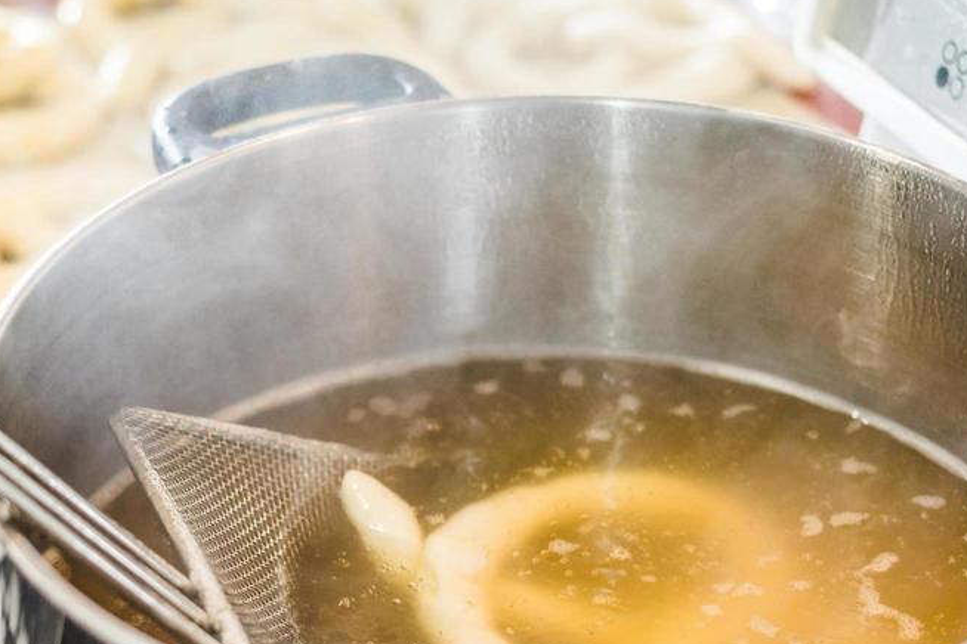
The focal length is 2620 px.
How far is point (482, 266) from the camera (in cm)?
68.6
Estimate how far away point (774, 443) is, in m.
0.660
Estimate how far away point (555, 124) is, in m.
0.643
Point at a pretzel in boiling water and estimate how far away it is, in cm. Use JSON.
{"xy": [488, 595], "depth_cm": 59.9}
